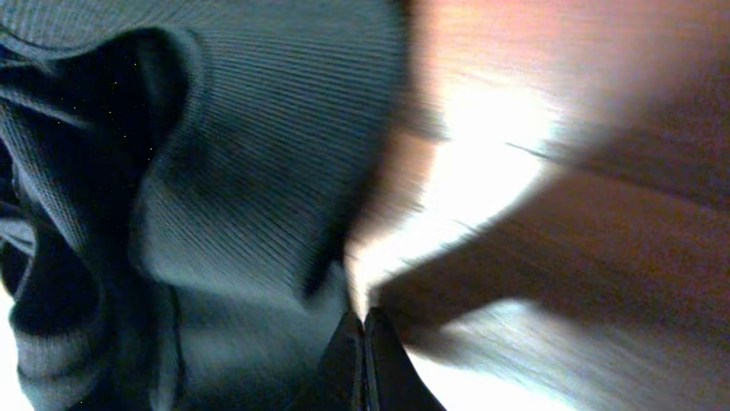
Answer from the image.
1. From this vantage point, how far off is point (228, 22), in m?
0.086
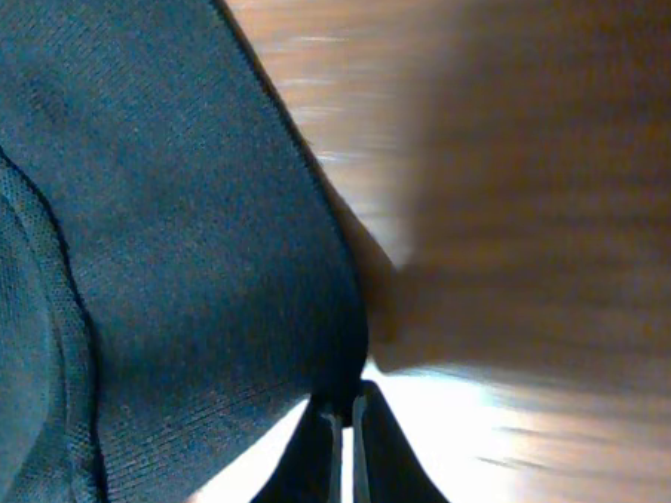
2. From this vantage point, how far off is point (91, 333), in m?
0.120
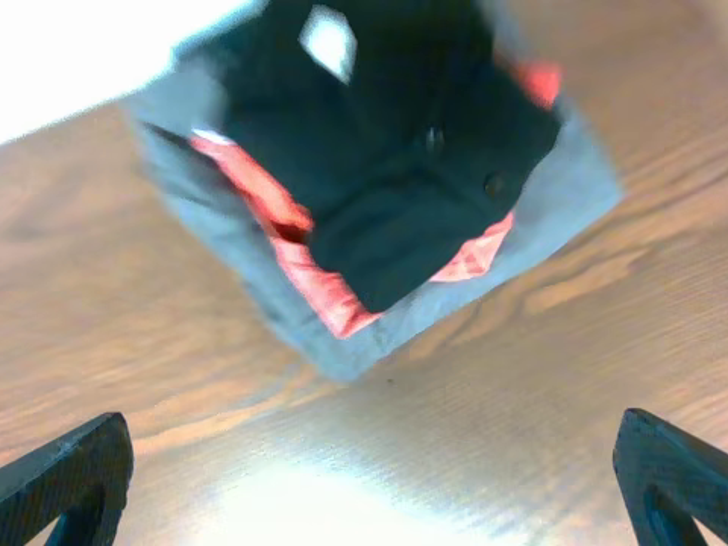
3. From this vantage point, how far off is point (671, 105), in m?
0.457
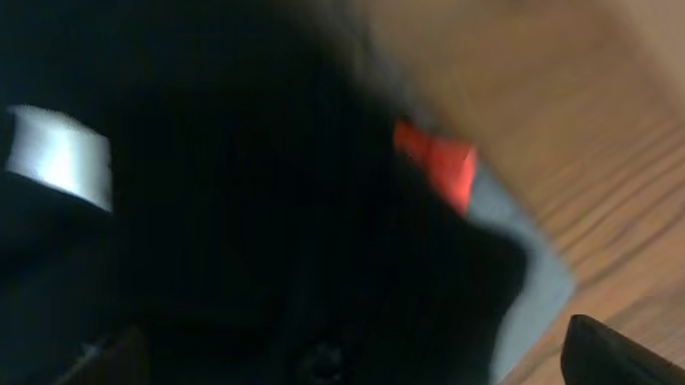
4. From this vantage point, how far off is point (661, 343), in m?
0.305
